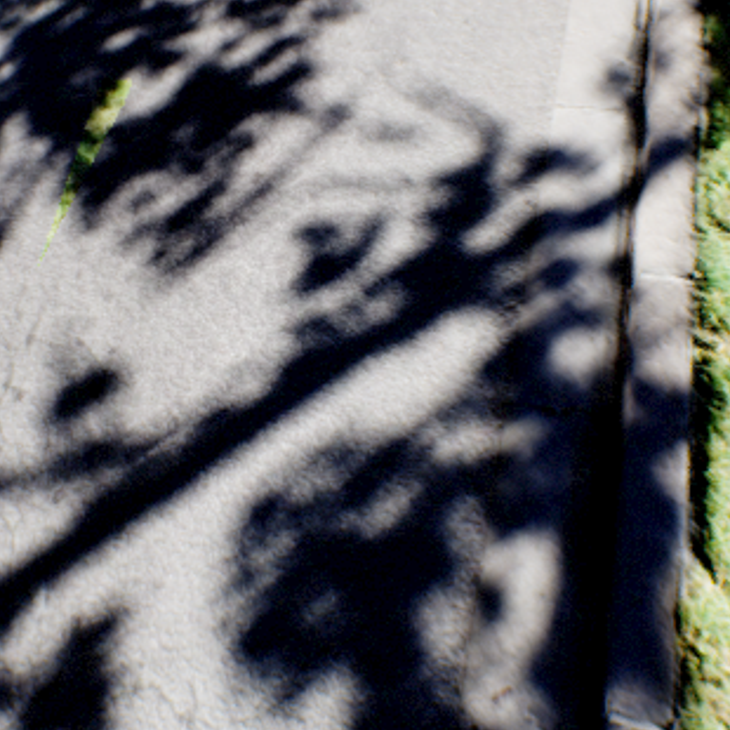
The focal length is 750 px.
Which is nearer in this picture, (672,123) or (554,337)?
(554,337)

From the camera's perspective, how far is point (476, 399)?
2.74 metres

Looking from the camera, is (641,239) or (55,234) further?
(55,234)

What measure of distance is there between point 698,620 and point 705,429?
0.54 meters

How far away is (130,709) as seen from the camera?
2.41 metres

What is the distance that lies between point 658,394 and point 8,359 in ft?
7.89

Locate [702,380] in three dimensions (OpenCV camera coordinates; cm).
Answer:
(102, 2, 257)

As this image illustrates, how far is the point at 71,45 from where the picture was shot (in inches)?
148

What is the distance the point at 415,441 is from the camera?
8.83 ft

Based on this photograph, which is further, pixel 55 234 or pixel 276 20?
pixel 276 20

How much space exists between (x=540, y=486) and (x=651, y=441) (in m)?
0.35

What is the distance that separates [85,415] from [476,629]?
1548 mm

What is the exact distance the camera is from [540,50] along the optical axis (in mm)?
3381

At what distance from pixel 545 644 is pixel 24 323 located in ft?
7.37

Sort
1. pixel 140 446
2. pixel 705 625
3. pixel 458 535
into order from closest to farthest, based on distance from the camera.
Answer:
pixel 705 625 < pixel 458 535 < pixel 140 446

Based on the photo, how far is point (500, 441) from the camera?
2670mm

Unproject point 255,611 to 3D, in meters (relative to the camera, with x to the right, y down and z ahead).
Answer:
(-0.37, 0.76, 2.50)

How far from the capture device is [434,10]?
3563 mm

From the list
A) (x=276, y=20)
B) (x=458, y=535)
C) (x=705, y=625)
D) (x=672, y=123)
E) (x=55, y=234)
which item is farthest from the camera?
(x=276, y=20)

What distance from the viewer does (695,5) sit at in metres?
3.23

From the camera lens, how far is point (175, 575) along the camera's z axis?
8.41ft

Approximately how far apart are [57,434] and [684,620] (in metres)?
2.11

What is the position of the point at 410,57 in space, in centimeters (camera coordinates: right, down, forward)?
(21, -145, 345)
